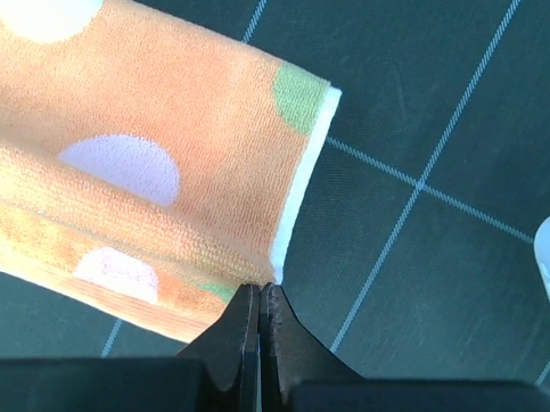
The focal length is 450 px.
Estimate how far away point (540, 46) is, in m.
0.205
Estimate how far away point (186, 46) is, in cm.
18.4
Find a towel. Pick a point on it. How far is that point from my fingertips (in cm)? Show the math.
Where the fingertips would meet: at (259, 298), depth ≈ 14.9 cm
Towel: at (108, 153), depth ≈ 17.2 cm
Forward = object depth − fingertip depth = 17.2 − 14.9 = 2.3 cm
Right of the fingertips ≈ -5.9 cm
Down from the fingertips ≈ -5.3 cm
Distance = √(forward² + right² + down²) = √(2.3² + (-5.9)² + (-5.3)²) = 8.3 cm
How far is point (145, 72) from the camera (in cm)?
17.9
